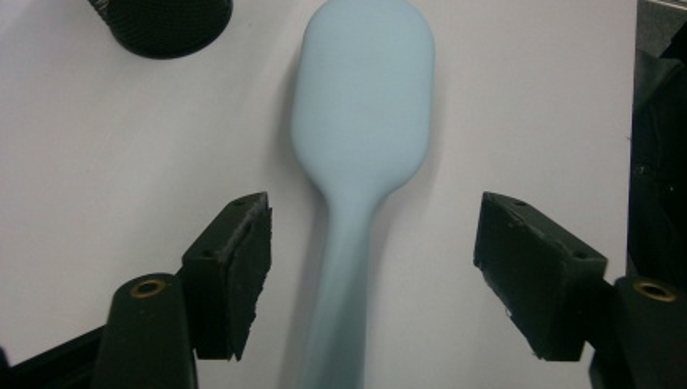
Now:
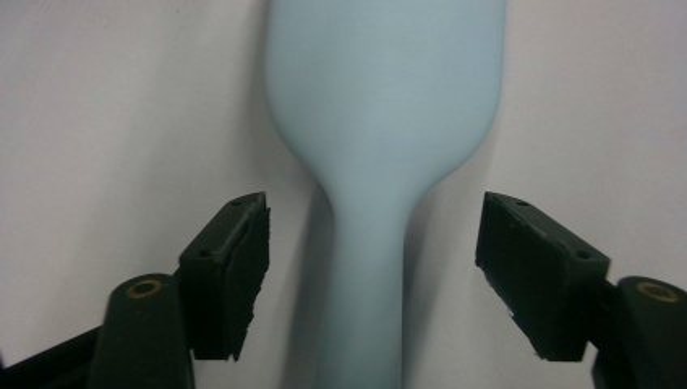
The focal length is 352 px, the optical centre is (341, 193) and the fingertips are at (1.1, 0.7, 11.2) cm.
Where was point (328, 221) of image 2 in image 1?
[325, 224]
